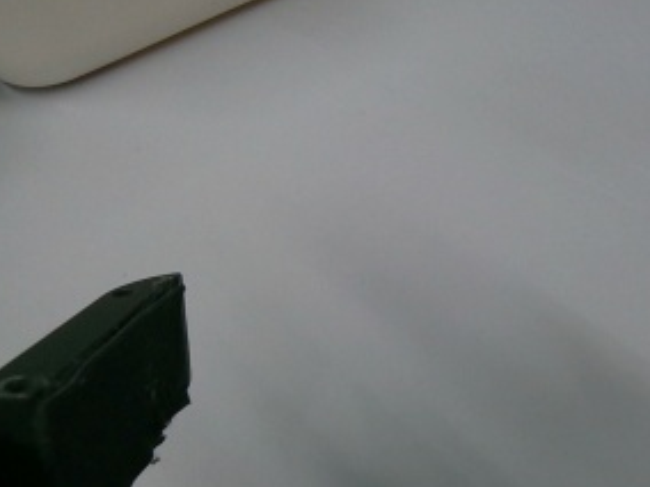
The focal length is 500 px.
### The bin at (85, 24): more than 100 mm from the lens or not? Yes or no?
Yes

### Can you tell how far the spot at pixel (65, 387) is from the camera?
61 mm

### camera to the spot at pixel (488, 401) distance pls
139 mm

### How far does the bin at (85, 24) sit from the spot at pixel (621, 117)?
262 mm

### how far away is the spot at pixel (211, 462) from the camera in this shot
140 mm

### Say the depth of the spot at pixel (278, 24).
305 mm

### Depth-wise, the spot at pixel (621, 117) or the spot at pixel (88, 19): which comes first?
The spot at pixel (621, 117)

### How far apart are the spot at pixel (211, 462) and the spot at pixel (495, 104) in real space, point to point?
191 mm

